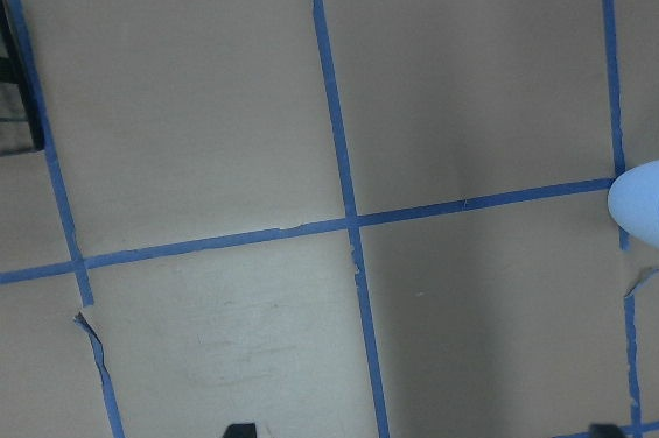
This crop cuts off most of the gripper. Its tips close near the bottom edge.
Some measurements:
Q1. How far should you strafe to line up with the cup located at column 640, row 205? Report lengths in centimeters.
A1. 18.5 cm to the right.

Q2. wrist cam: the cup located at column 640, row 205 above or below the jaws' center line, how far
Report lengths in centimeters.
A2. 5.7 cm up.

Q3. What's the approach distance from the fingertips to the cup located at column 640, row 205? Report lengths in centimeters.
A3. 25.7 cm.

